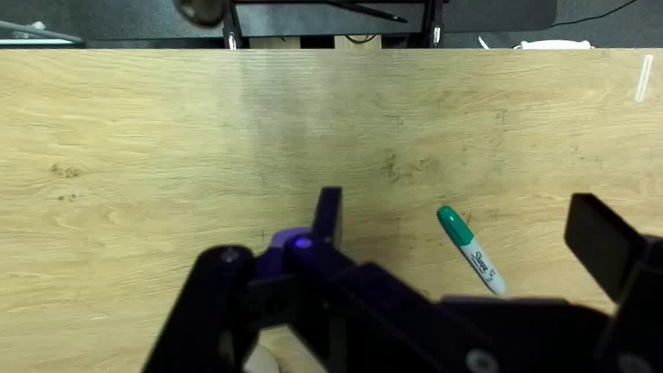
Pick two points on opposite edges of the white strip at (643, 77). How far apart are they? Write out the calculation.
Actual size ≈ 5.9 cm
Endpoints: (638, 102), (649, 54)
Size in pixels = sqrt((649 - 638)^2 + (102 - 54)^2) = 49 px
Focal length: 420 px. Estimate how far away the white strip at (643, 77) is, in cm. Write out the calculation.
Depth = focal length * actual size / size in pixels = 420 * 5.9 / 49 = 50.6 cm
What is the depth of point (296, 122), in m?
0.45
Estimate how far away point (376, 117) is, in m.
0.47
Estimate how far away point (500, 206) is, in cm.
51.5
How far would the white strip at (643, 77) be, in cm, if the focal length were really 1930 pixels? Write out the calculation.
Depth = focal length * actual size / size in pixels = 1930 * 5.9 / 49 = 232.4 cm
